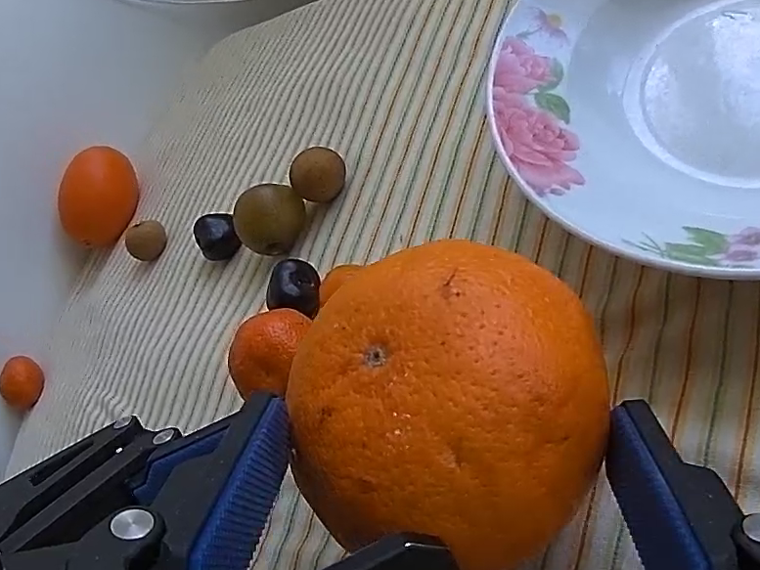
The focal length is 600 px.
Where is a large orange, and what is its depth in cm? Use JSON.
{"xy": [445, 396], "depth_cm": 9.8}
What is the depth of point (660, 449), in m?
0.094
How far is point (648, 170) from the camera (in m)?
0.171
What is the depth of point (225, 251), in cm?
28.9
